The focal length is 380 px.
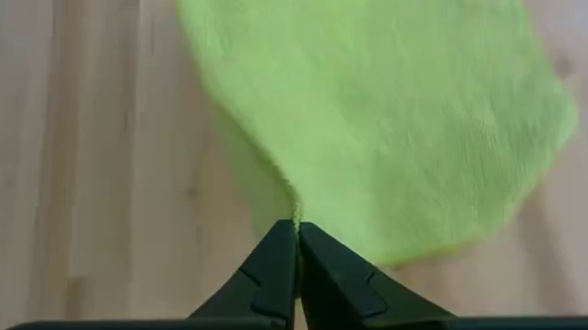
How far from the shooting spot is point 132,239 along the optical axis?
0.244 m

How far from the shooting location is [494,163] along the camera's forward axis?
250 millimetres

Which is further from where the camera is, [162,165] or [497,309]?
[162,165]

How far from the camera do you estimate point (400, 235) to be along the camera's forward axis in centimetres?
23.7

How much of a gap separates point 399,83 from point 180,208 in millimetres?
170

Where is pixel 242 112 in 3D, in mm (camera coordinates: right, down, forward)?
(-34, -34, 253)

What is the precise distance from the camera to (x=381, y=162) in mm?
250

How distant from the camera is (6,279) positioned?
0.773 ft

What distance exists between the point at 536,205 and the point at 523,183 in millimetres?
15

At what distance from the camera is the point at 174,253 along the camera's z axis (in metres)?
0.240

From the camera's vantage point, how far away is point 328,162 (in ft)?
0.811

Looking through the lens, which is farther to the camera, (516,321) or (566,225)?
(566,225)

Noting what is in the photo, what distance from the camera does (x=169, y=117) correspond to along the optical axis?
0.892 ft

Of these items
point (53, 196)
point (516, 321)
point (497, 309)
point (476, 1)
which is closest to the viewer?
point (516, 321)

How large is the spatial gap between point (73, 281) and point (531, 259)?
11.14 inches

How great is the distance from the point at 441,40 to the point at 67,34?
28.5 centimetres

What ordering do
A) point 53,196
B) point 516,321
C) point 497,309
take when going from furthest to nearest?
point 53,196 → point 497,309 → point 516,321

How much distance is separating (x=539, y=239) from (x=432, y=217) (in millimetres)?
65

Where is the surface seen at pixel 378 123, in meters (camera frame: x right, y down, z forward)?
(0.055, -0.027, 0.259)

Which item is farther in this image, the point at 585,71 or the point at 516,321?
the point at 585,71

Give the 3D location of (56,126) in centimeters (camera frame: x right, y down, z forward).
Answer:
(-17.5, -2.8, 27.1)

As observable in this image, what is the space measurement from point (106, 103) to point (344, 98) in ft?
0.565

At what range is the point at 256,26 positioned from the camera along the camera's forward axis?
27.3 cm
